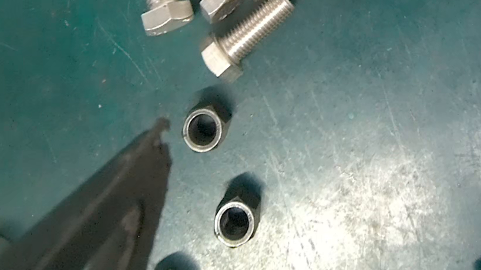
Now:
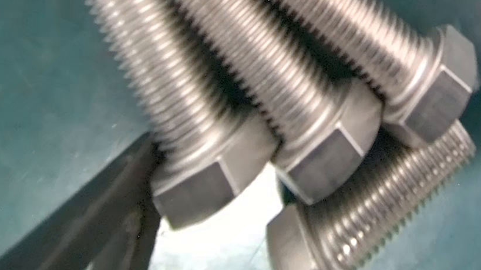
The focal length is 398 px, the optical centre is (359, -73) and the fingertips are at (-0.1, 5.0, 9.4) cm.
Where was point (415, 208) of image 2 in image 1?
[268, 32]
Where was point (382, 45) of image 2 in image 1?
out of view
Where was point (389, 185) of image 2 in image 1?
[252, 21]
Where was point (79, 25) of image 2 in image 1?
out of view
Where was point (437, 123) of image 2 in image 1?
out of view
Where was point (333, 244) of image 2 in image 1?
[227, 45]
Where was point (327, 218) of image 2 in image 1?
[227, 38]
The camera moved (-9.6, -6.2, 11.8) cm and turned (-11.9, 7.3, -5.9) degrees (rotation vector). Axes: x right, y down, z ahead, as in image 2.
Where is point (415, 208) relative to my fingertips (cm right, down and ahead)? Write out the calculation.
In image 1: (268, 32)
Lens distortion: small
Without the rotation = (268, 32) rotated by (11.9, -7.3, 5.9) degrees = (210, -63)
Shift in y = -63 - 208 = -271 px
Pixels from centre = -63 - (-73) = 10 px
Depth = (focal length * move down - pixels from centre * move ahead) / shift = (398 * (-6.2) - 10 * 11.8) / (-271) = (-2467.6 - 118) / (-271) = -2585.6 / (-271) = 9.5 cm
Right of the camera ~ 1.3 cm
Down from the camera ~ 6.4 cm
From the fingertips = (right, down, depth) - fingertips = (1.3, 6.4, 9.5) - (-0.1, 5.0, 9.4) = (1.4, 1.4, 0.1) cm
If I closed now, would that point be between the fingertips? maybe
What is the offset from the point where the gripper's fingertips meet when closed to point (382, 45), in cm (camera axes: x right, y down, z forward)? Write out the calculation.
In image 1: out of view, so can't triangulate
Estimated depth ~ 8.7 cm
Right of the camera ~ 0.5 cm
Down from the camera ~ 2.4 cm
From the fingertips = (right, down, depth) - fingertips = (0.5, 2.4, 8.7) - (-0.1, 5.0, 9.4) = (0.6, -2.6, -0.7) cm
If I closed now, would that point be between the fingertips? no
